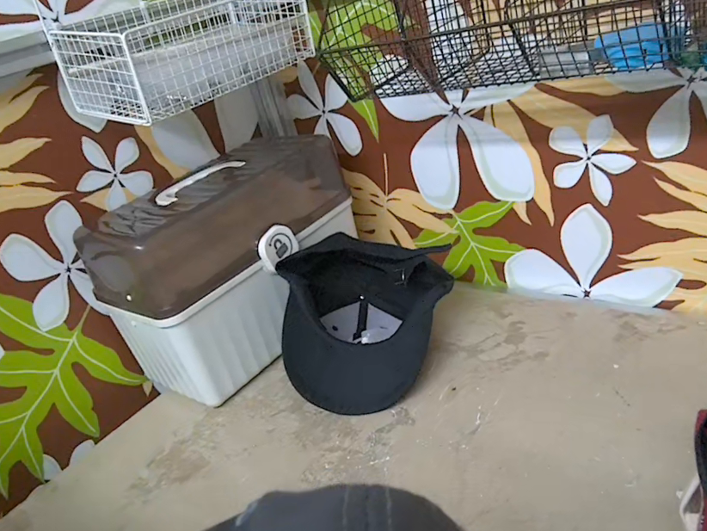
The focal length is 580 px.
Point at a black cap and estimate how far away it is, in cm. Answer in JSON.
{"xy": [369, 289], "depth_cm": 77.7}
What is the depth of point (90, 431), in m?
0.77
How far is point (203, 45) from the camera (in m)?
0.64
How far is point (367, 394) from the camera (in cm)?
63.5
